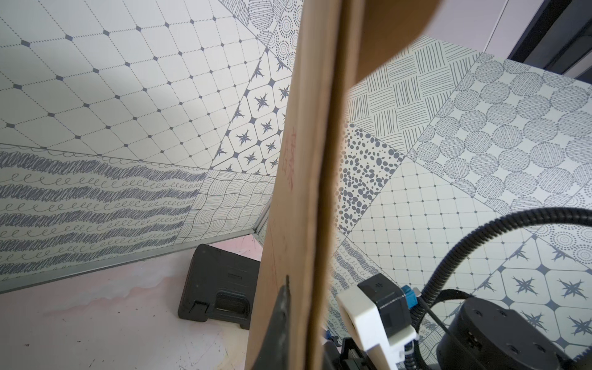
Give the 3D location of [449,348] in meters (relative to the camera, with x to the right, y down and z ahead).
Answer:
(0.141, 0.141, 0.185)

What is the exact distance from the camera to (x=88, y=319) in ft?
1.313

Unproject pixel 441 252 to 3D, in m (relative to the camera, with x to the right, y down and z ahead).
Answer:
(0.456, 0.207, 0.631)

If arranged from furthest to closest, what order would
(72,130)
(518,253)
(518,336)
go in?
(518,253) > (72,130) > (518,336)

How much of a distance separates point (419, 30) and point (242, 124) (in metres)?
0.553

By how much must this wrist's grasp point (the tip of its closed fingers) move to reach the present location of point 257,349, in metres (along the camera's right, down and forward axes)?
(-0.019, 0.039, 0.022)

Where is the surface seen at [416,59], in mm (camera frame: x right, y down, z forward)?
(418, -380, 697)

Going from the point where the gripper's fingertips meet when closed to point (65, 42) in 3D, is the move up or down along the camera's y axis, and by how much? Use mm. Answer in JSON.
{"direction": "up", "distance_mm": 228}

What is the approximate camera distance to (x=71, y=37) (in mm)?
286

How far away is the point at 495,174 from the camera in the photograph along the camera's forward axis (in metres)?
0.574

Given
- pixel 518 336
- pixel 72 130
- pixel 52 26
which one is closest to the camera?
pixel 518 336

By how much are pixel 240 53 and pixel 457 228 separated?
74.2 centimetres

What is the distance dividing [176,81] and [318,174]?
18.01 inches

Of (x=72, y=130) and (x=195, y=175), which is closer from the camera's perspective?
(x=72, y=130)

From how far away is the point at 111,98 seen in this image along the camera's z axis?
0.353m

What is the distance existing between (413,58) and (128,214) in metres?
0.947

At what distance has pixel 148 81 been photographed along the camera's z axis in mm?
377

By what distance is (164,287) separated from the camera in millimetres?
527

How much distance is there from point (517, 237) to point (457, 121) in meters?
0.331

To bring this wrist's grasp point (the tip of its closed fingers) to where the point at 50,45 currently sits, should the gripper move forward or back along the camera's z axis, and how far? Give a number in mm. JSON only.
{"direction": "forward", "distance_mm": 182}

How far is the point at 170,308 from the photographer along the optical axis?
0.496 meters

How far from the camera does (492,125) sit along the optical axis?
58.1 cm

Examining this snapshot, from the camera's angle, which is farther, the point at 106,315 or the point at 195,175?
the point at 195,175

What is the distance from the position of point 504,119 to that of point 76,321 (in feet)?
3.553

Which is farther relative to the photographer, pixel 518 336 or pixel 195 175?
pixel 195 175

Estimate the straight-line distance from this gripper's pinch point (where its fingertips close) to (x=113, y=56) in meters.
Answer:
0.433

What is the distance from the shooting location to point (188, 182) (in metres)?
0.565
